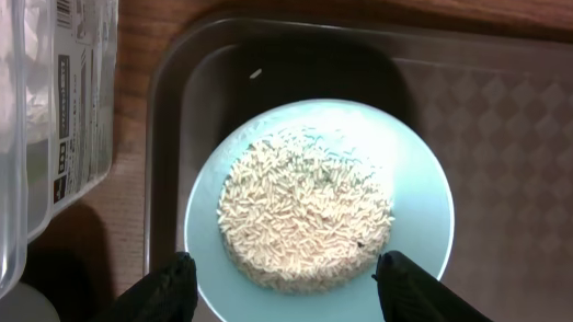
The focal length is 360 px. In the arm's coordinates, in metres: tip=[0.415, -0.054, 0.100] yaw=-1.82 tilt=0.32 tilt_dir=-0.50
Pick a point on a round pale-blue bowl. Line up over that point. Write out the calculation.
Round pale-blue bowl: pixel (426, 193)
Spot straight below the gripper: (268, 181)
Gap right in the picture ≈ 0.077 m
Gap up in the picture ≈ -0.001 m
Picture right, in the arm's axes = (cos(yaw), sin(yaw)) = (cos(-1.82), sin(-1.82)) = (-0.247, -0.969)
Picture up, in the arm's axes = (-sin(yaw), cos(yaw)) = (0.969, -0.247)
Move = gap right × picture right + gap up × picture up = 0.077 × (-0.247, -0.969) + (-0.001) × (0.969, -0.247) = (-0.020, -0.074) m
Target = tip + move = (0.415, -0.054) + (-0.020, -0.074) = (0.395, -0.128) m
Length of the move = √((-0.020)² + (-0.074)²) = 0.077 m
Lined up before moving (within 0.02 m)? 0.077 ≥ 0.02, so no
